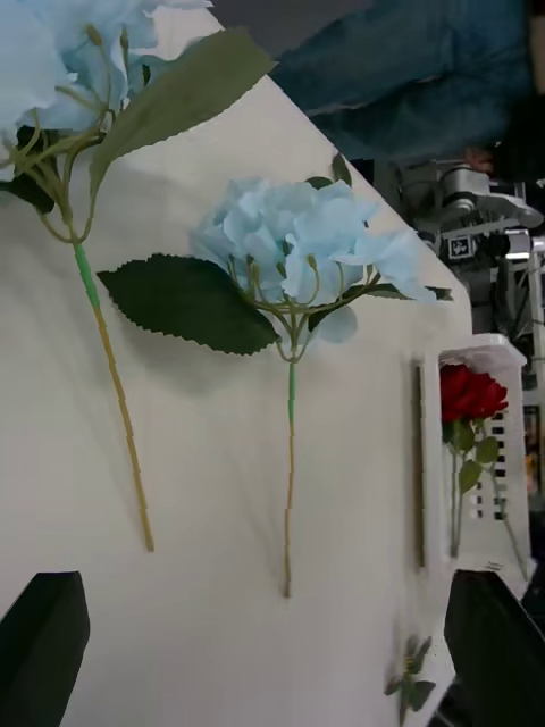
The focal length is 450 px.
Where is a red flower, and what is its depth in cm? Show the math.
Pixel: (460, 392)
Edges: (472, 371), (475, 418)
Apparent size = √((475 − 472)² + (418 − 371)²) = 47 px
True size ≈ 7.2 cm
Depth = focal length × true size ÷ apparent size = 450 × 7.2 ÷ 47 = 68.9 cm
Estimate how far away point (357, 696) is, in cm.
45.7
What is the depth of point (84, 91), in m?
0.168
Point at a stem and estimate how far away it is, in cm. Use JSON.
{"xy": [80, 256], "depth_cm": 20.9}
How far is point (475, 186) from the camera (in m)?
1.832
